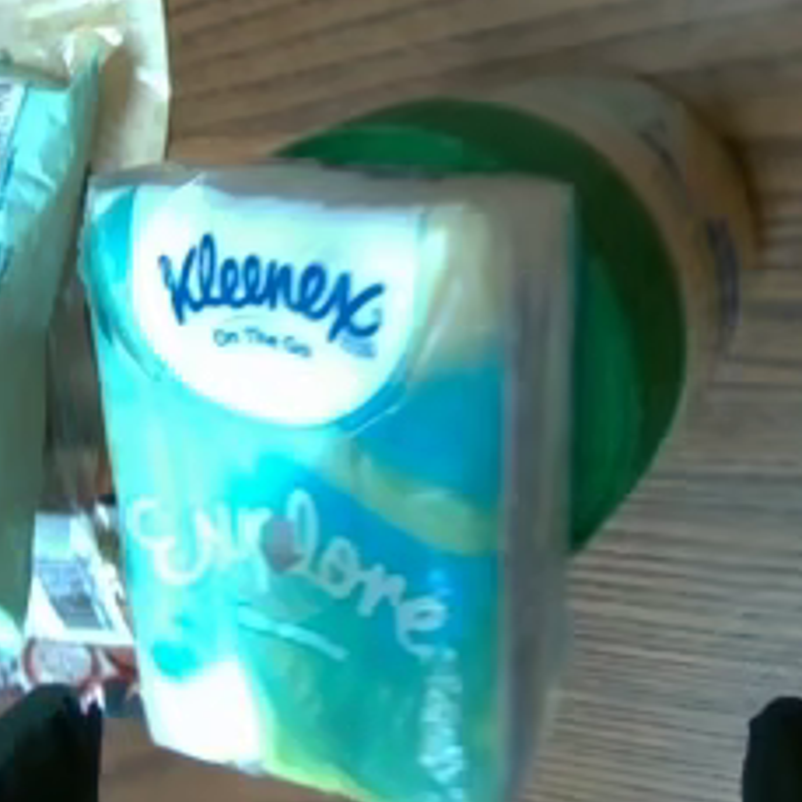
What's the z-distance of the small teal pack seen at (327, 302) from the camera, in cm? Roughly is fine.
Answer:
It's roughly 12 cm from the lens.
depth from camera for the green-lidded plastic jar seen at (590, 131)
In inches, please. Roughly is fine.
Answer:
It's roughly 6 in from the lens.
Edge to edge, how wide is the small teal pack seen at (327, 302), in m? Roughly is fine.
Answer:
Probably around 0.05 m.
